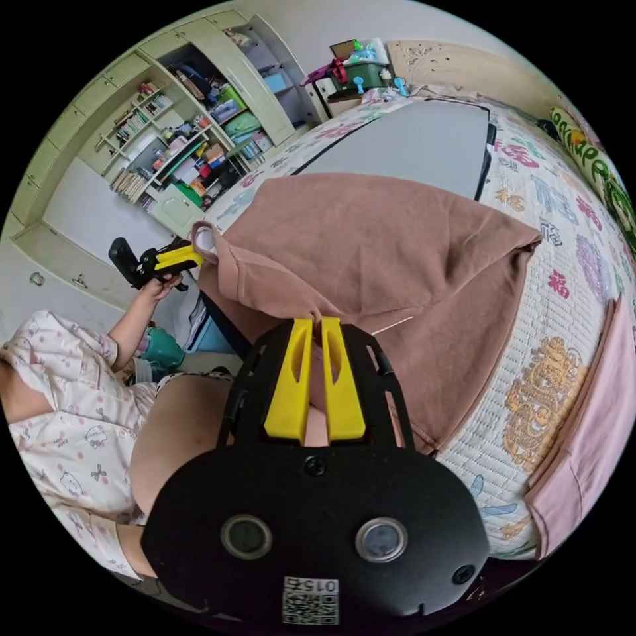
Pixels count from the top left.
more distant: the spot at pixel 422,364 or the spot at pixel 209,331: The spot at pixel 209,331.
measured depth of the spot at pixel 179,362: 119.7 cm.
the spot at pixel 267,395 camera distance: 7.2 cm.
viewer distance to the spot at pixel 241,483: 4.0 cm.
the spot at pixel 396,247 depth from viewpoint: 23.3 cm.
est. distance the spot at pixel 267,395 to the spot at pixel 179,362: 156.1 cm.
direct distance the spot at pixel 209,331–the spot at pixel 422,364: 85.7 cm.
